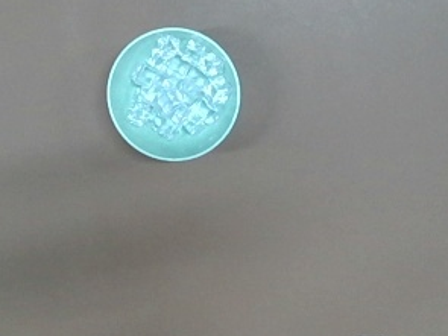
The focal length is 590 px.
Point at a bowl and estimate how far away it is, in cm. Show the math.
Pixel: (114, 96)
Edges: (107, 95), (240, 95)
Apparent span = 240 - 107 = 133 px
Real span ≈ 13.6 cm
Depth = focal length * real span / apparent span = 590 * 13.6 / 133 = 60.3 cm
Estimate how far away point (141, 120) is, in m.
0.62
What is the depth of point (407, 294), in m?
0.67
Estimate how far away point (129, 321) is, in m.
0.68
